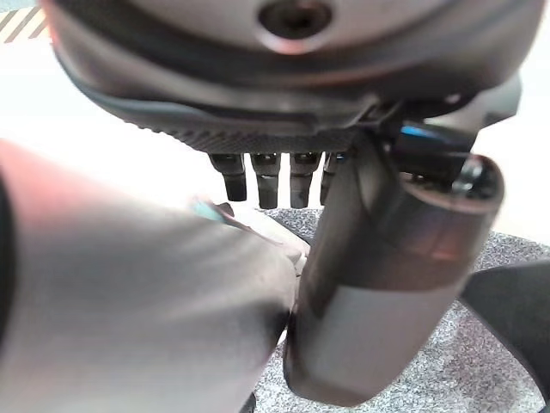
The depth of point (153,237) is 2.6 inches.
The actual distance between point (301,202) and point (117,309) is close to 5.7 inches.
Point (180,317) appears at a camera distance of 2.7 inches.
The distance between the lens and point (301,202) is 7.4 inches.
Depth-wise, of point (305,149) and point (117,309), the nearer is point (117,309).
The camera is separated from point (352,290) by 3.2 inches.
